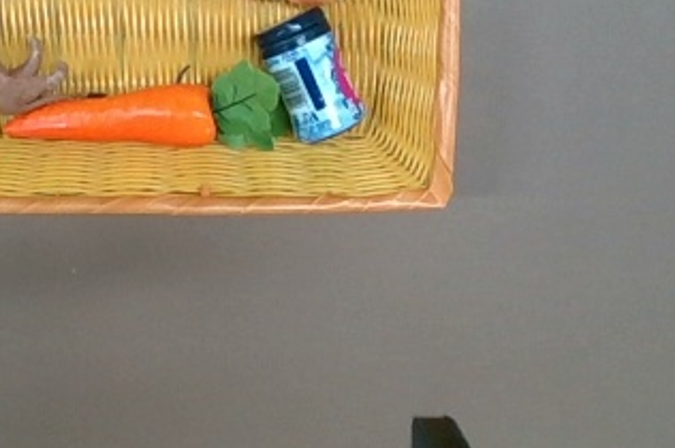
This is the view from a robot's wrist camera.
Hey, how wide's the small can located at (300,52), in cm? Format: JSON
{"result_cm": 4.0}
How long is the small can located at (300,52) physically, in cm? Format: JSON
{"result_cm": 7.8}
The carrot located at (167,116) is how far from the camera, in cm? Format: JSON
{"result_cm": 53.2}
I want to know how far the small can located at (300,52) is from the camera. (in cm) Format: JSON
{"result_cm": 51.5}
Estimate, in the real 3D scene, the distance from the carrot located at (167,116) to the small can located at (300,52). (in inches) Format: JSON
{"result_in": 3.7}
